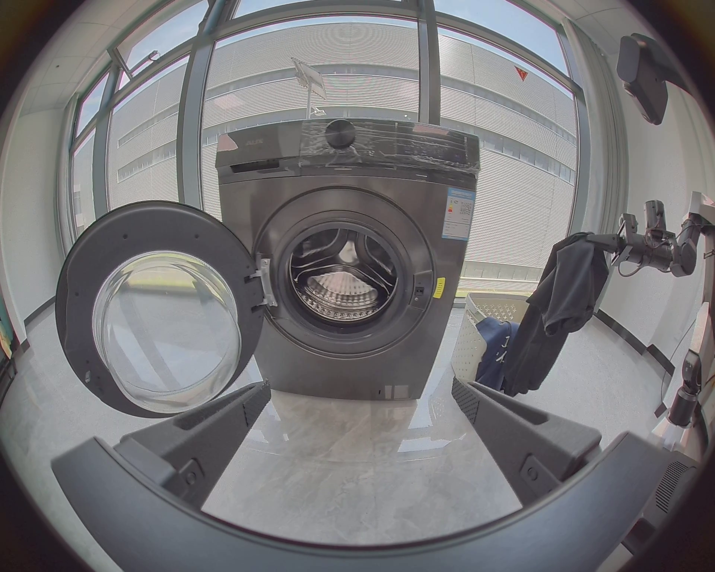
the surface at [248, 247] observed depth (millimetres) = 424
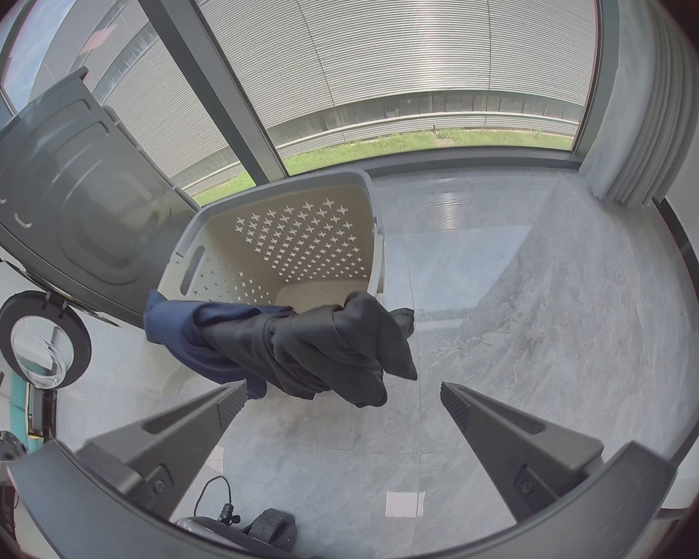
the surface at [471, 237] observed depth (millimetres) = 590
